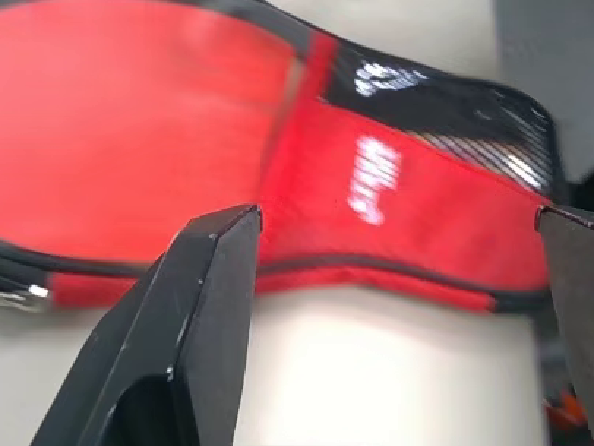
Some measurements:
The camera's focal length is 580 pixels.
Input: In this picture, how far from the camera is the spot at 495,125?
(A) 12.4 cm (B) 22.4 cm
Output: (B)
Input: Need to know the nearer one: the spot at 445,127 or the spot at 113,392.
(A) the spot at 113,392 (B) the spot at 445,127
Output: (A)
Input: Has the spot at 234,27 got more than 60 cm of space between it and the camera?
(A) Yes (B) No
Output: (B)
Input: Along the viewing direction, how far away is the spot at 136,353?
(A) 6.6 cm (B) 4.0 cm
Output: (A)
